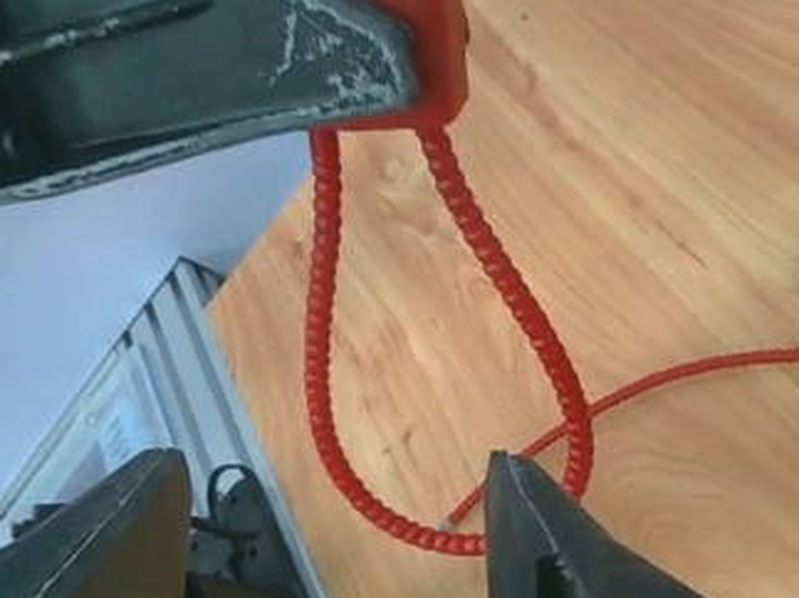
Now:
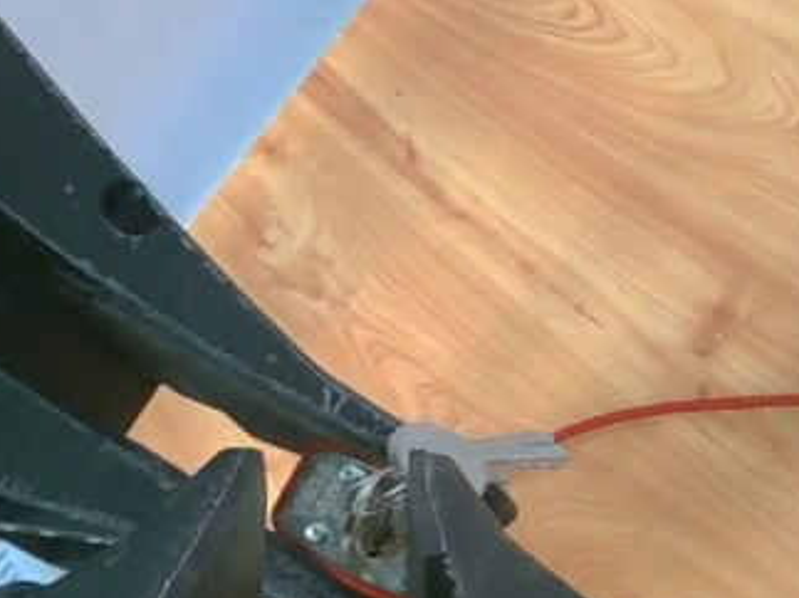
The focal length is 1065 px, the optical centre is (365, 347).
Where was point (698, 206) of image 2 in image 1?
out of view
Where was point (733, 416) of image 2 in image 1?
out of view
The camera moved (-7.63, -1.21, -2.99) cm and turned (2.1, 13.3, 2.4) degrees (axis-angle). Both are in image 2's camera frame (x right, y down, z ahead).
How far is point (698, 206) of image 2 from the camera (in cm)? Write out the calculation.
In image 1: out of view, so can't triangulate
Depth ≈ 49.3 cm
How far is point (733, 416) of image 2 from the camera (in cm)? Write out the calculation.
In image 1: out of view, so can't triangulate
Depth ≈ 45.3 cm
